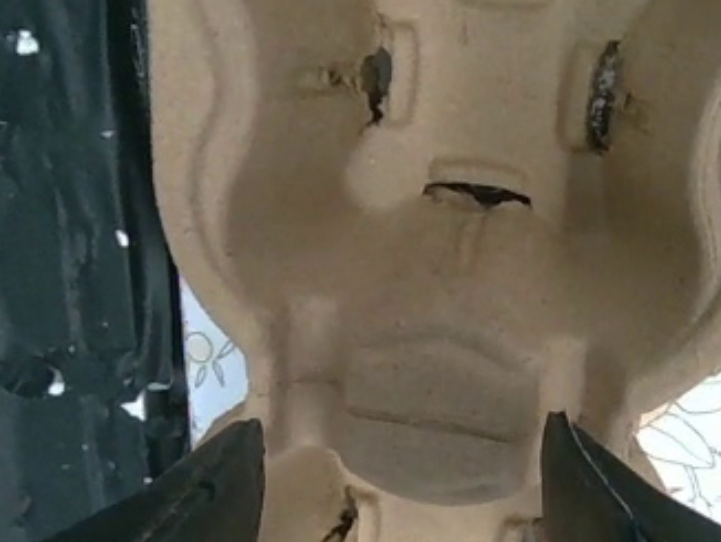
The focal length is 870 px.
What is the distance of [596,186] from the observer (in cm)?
17.2

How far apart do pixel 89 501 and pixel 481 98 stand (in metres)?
0.167

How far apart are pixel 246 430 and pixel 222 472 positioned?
0.020 metres

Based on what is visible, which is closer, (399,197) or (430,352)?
(430,352)

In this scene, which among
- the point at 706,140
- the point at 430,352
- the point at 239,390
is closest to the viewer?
the point at 706,140

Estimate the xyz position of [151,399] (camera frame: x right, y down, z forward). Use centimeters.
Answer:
(-5.8, 3.6, 24.2)

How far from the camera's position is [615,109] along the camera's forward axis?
16.6 centimetres

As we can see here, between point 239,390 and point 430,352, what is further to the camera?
point 239,390

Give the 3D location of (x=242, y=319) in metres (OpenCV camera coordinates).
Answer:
(-0.021, 0.009, 0.155)

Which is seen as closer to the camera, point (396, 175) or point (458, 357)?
point (458, 357)

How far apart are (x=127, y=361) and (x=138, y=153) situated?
0.057 meters

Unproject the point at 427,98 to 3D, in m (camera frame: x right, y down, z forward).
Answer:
(0.014, -0.035, 0.178)

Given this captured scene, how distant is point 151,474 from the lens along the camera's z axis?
0.822 feet

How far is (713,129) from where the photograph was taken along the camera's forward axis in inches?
5.14

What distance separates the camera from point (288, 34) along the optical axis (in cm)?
15.4

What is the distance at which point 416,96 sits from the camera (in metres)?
0.178

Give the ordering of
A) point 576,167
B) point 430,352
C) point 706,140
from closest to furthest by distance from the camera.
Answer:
1. point 706,140
2. point 430,352
3. point 576,167

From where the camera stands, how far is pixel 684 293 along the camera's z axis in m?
0.140

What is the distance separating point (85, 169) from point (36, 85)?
23mm

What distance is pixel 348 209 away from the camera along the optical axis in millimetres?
178

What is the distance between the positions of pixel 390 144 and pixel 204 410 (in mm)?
97

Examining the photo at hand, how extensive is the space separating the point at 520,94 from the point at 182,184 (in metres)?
0.069

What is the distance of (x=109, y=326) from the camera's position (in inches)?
9.39
